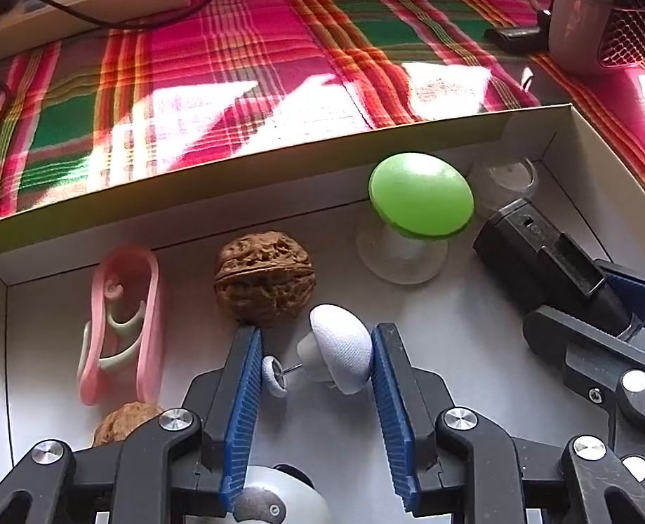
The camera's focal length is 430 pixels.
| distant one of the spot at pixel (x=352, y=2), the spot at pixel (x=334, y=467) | spot at pixel (x=352, y=2) |
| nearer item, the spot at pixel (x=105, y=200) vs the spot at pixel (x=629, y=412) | spot at pixel (x=629, y=412) |
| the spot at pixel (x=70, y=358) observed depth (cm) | 12.2 |
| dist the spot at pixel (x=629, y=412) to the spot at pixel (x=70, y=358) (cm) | 16.2 |
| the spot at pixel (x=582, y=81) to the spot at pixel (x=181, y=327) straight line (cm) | 28.5 |
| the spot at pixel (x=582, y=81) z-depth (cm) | 23.8 |
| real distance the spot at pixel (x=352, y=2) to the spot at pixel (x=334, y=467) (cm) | 28.6 |
